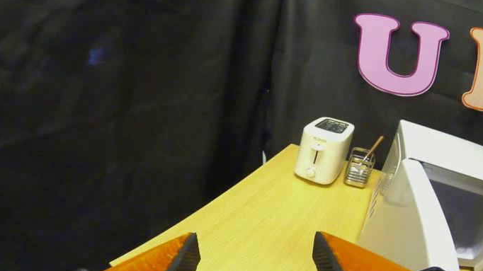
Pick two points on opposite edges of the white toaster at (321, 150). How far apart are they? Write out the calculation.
Real size ≈ 13.6 cm
Edges: (299, 144), (346, 157)
Size in pixels = √((346 - 299)² + (157 - 144)²) = 49 px
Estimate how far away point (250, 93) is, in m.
0.801
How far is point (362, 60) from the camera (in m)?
0.693
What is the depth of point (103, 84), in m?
0.358
